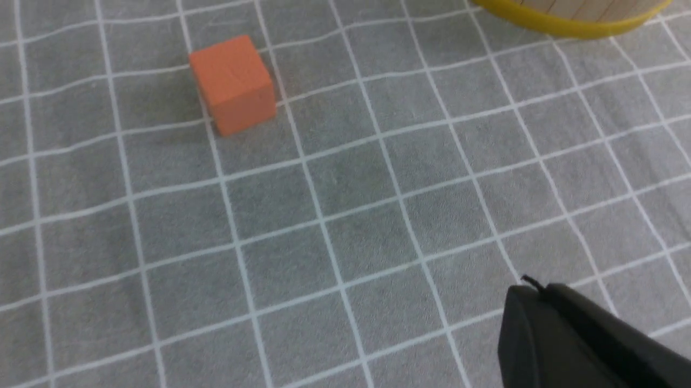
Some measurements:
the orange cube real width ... 3.8 centimetres.
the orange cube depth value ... 26.2 centimetres.
